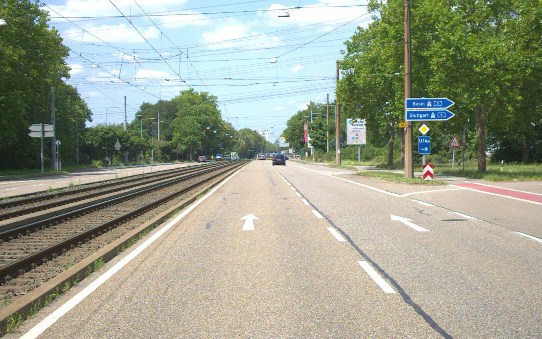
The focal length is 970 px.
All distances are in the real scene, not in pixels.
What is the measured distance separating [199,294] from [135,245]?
4.96 m

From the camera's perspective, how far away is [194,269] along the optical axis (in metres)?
12.6

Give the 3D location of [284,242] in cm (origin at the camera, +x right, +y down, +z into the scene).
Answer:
(26, 129, 1636)

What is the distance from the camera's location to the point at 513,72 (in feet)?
172

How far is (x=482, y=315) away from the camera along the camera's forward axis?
9205 mm

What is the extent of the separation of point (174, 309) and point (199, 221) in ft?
37.7

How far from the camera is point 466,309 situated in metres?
9.61

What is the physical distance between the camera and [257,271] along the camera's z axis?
1235 cm

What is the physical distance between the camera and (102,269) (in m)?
12.1

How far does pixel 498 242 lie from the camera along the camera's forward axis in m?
16.9

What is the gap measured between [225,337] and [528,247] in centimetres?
935

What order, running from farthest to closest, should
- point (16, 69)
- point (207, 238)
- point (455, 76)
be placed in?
point (16, 69)
point (455, 76)
point (207, 238)

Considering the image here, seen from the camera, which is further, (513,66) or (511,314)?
(513,66)

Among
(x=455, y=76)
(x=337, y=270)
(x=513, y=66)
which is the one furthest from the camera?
(x=513, y=66)

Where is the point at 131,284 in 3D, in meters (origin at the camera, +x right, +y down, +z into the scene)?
(-1.56, 1.34, 11.02)

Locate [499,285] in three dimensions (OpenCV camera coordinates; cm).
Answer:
(273, 141, 1148)

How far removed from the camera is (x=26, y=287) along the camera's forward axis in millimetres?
11123

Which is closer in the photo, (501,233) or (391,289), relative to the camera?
(391,289)

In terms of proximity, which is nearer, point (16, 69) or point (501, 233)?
point (501, 233)

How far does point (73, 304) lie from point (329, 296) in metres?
2.66

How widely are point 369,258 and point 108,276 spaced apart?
413cm

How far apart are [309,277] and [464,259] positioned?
3.19 metres

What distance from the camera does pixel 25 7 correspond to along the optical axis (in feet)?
257
